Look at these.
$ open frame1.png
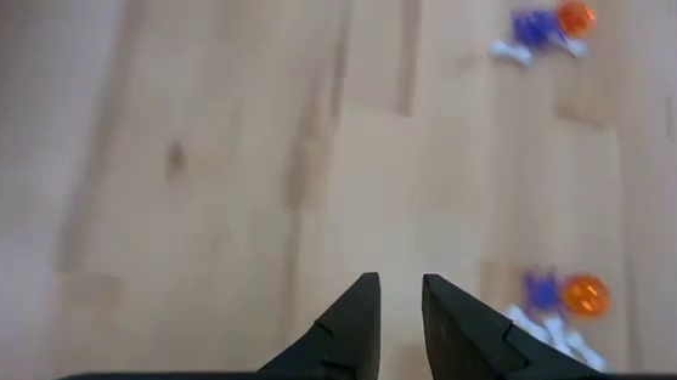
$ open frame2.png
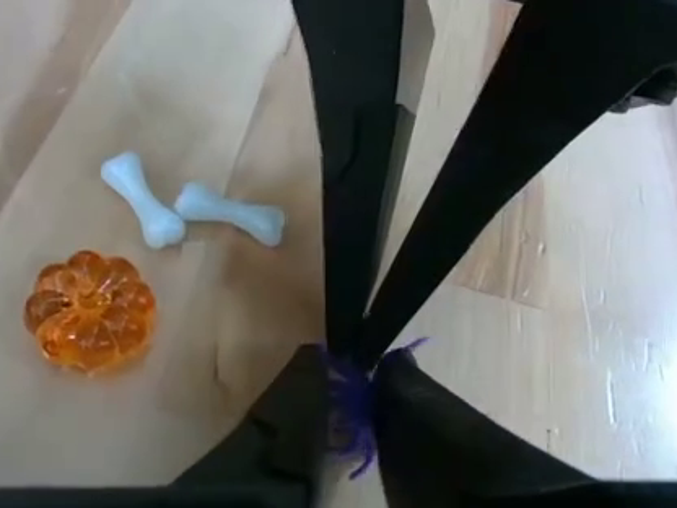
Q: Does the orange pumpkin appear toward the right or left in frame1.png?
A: Right
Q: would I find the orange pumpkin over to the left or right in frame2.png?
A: Left
